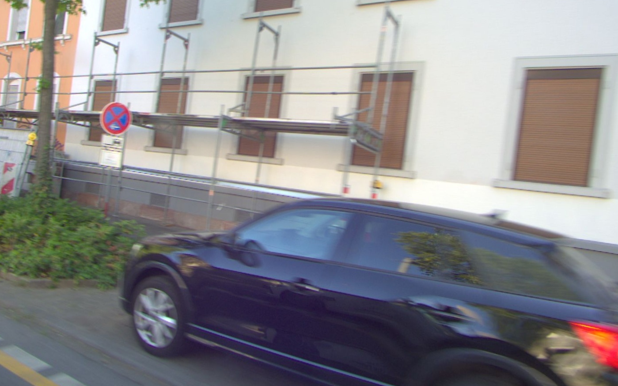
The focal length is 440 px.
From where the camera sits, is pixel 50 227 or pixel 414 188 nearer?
pixel 50 227

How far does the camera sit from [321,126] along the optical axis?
7.59m

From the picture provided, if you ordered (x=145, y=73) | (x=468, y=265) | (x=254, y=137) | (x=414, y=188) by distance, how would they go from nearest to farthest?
(x=468, y=265) → (x=414, y=188) → (x=254, y=137) → (x=145, y=73)

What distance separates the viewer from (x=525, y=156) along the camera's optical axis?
738 centimetres

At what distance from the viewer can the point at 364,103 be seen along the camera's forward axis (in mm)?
8634

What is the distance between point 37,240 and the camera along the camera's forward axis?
5471 millimetres

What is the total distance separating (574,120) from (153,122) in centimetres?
828

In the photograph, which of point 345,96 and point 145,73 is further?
point 145,73

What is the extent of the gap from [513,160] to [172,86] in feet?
26.5

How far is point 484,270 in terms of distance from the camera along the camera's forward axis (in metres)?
2.60

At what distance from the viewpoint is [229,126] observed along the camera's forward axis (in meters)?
8.19

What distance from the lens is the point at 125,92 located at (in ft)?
39.1

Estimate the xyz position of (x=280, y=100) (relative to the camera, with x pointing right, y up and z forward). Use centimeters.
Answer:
(-64, 195, 949)

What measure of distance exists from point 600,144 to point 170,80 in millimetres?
9246

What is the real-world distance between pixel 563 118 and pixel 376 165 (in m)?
3.05

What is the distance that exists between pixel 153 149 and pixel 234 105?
2.72 m

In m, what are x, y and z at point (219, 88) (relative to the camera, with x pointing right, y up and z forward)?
(-2.16, 2.43, 10.32)

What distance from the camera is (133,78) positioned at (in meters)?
11.7

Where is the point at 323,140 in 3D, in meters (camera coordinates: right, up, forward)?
(0.28, 1.04, 9.01)

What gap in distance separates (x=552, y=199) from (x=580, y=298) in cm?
538

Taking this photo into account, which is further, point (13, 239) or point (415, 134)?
point (415, 134)

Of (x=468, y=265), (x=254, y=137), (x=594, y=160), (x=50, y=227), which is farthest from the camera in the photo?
(x=254, y=137)

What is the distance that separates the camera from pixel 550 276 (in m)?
2.55
